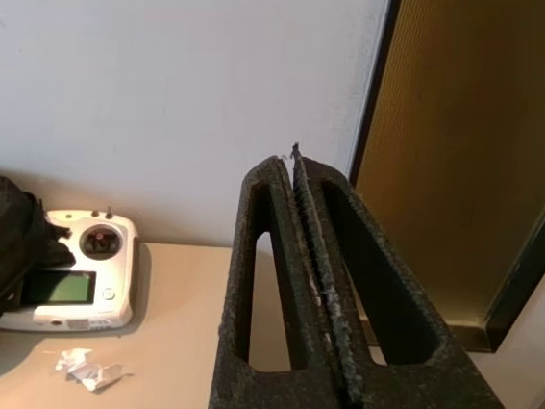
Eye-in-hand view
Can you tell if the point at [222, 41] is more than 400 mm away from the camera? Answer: Yes
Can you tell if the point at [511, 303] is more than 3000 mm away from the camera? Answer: No
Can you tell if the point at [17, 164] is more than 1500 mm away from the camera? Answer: No
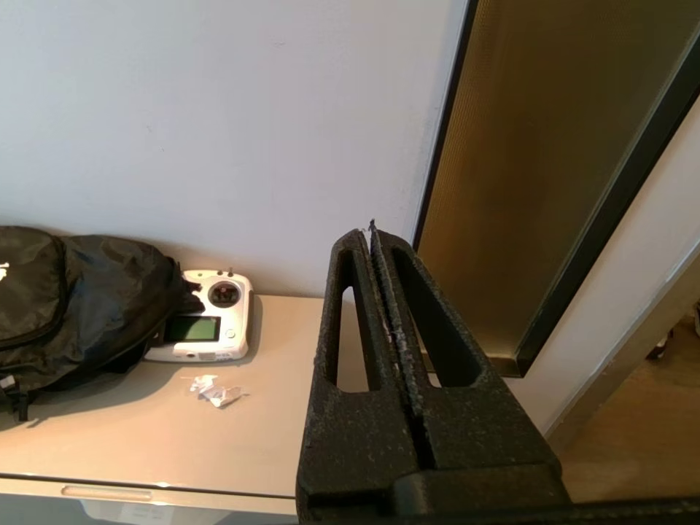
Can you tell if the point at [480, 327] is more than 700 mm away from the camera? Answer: Yes
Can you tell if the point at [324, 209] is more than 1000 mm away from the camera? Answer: No
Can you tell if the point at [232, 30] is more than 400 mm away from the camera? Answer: Yes
